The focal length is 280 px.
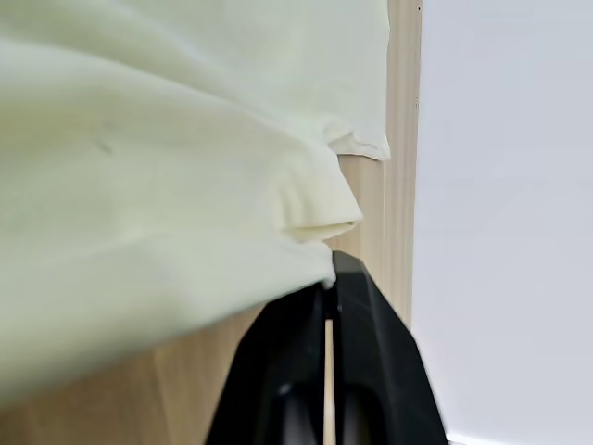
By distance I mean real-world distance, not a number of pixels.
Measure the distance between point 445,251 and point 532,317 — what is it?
20.1 centimetres

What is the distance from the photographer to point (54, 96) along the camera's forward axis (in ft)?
0.231

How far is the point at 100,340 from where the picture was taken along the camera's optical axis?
0.073 meters

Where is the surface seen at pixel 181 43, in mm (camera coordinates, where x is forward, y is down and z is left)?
(96, -67, 40)

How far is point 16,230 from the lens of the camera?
0.068 m

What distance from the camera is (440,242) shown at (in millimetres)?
567

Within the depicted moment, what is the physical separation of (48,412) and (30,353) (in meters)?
0.019

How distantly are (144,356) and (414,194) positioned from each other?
552 mm

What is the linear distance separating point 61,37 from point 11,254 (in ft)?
0.189

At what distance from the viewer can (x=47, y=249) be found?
7.2cm

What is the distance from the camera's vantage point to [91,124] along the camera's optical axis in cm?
7.7

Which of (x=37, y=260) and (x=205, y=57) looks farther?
(x=205, y=57)

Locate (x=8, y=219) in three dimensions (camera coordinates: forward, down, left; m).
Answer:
(0.067, -0.005, 0.070)

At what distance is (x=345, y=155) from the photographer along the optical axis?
0.223m

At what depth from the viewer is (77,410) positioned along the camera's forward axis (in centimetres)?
7.7

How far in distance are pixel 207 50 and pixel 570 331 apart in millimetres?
726

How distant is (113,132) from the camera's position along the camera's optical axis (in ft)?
0.263

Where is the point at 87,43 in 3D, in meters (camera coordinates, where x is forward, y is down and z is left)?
(0.077, -0.054, 0.059)

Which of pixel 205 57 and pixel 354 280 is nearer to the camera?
pixel 354 280

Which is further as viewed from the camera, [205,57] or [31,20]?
[205,57]
